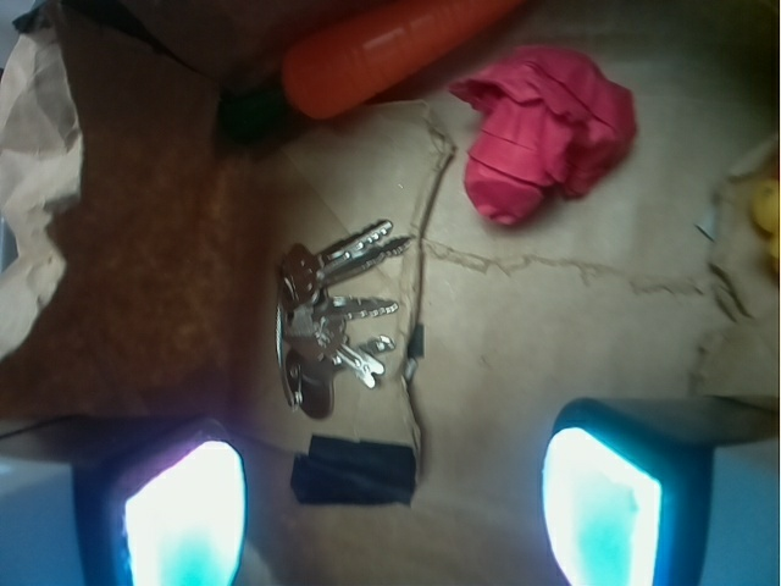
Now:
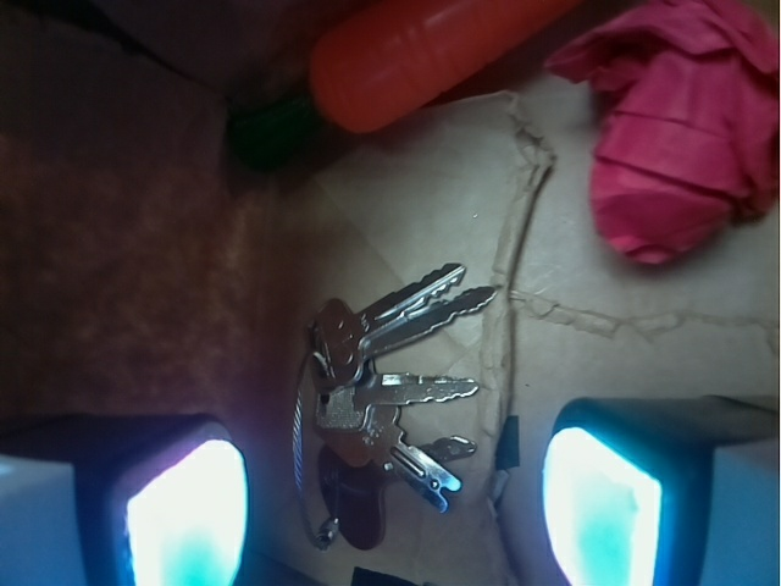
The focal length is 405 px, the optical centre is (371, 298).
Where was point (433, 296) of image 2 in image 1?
[369, 242]
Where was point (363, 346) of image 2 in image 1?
[319, 277]
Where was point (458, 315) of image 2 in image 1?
[386, 256]
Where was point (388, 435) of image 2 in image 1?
[336, 339]
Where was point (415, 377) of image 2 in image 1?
[355, 300]
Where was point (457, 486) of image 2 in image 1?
[382, 370]
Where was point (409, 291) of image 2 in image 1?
[353, 238]
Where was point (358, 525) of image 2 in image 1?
[314, 404]
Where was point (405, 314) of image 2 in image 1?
[350, 254]
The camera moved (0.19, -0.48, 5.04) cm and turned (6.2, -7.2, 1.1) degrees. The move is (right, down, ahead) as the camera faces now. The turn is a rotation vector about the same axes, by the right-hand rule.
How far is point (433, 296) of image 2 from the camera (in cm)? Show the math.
Same point in image 1: (369, 242)
Lens distortion: small
Without the rotation = (369, 242) rotated by (-6.2, 7.2, -1.1) degrees = (419, 286)
Parallax in x = 419 − 433 = -14 px
Pixels from centre = 419 − 371 = 48 px
Depth = (focal length × move right − pixels from centre × move ahead) / parallax = (405 × 0.19 − 48 × 5.04) / (-14) = (76.95 − 241.92) / (-14) = -164.97 / (-14) = 11.8 cm
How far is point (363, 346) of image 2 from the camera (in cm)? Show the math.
Same point in image 1: (319, 277)
Lens distortion: small
Without the rotation = (319, 277) rotated by (-6.2, 7.2, -1.1) degrees = (370, 321)
Parallax in y = 321 − 346 = -25 px
Pixels from centre = 321 − 298 = 23 px
Depth = (focal length × move down − pixels from centre × move ahead) / parallax = (405 × (-0.48) − 23 × 5.04) / (-25) = (-194.4 − 115.92) / (-25) = -310.32 / (-25) = 12.4 cm
